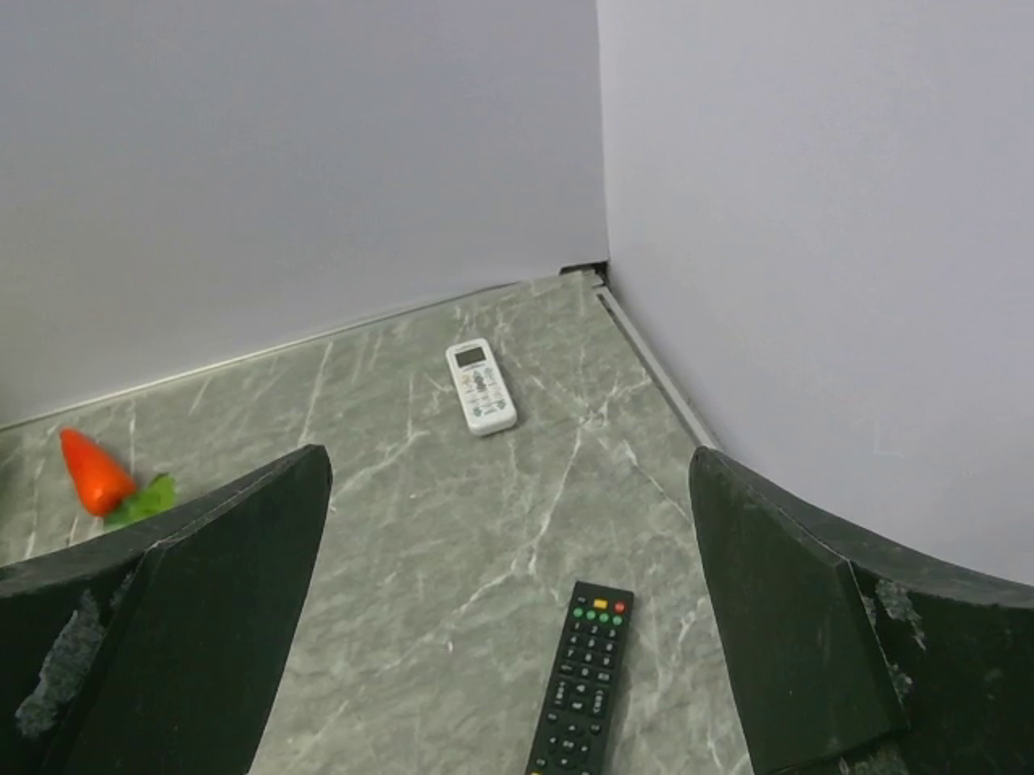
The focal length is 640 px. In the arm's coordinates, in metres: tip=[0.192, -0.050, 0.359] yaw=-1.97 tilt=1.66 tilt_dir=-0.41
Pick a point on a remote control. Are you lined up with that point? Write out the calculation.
Remote control: at (575, 714)
Spot straight below the gripper: below the picture
Offset right in the picture ≈ -0.014 m
Offset up in the picture ≈ 0.052 m
Picture right, in the arm's axes = (cos(yaw), sin(yaw)) = (cos(-1.97), sin(-1.97)) = (-0.389, -0.921)
Picture up, in the arm's axes = (-sin(yaw), cos(yaw)) = (0.921, -0.389)
Move = offset right × picture right + offset up × picture up = -0.014 × (-0.389, -0.921) + 0.052 × (0.921, -0.389) = (0.053, -0.007) m
Target = tip + move = (0.192, -0.050) + (0.053, -0.007) = (0.245, -0.057) m
Length of the move = √(0.053² + (-0.007)²) = 0.053 m
Lined up (within 0.02 m)? 0.053 ≥ 0.02, so no
